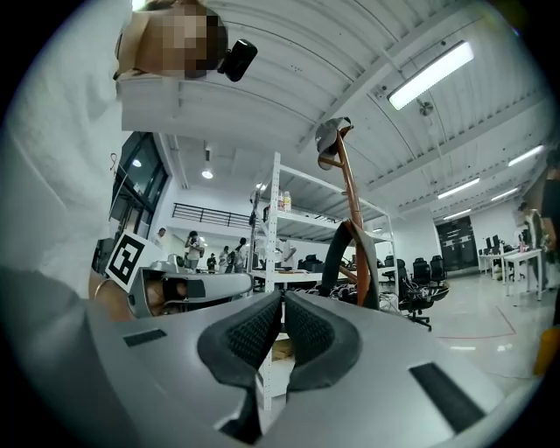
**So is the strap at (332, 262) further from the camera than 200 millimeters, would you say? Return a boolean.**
True

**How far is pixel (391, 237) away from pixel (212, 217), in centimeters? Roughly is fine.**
About 678 centimeters

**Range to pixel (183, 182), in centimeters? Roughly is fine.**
About 553 centimeters

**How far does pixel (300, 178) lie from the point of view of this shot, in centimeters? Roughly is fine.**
About 116 centimeters

